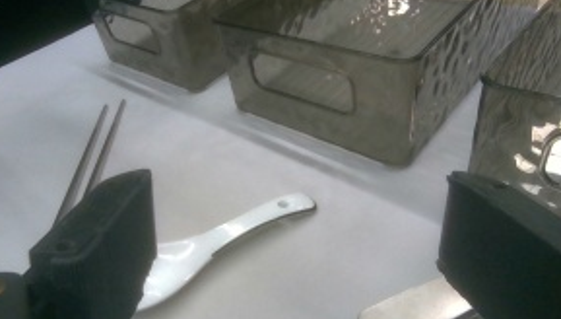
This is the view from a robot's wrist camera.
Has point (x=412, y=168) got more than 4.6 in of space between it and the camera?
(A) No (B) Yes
(B)

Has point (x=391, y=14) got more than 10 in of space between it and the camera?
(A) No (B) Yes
(B)

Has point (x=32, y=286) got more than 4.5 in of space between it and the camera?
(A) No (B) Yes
(A)

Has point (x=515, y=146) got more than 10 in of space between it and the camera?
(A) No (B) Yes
(A)

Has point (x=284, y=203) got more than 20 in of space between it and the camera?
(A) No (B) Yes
(A)

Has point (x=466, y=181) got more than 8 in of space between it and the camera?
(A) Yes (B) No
(B)

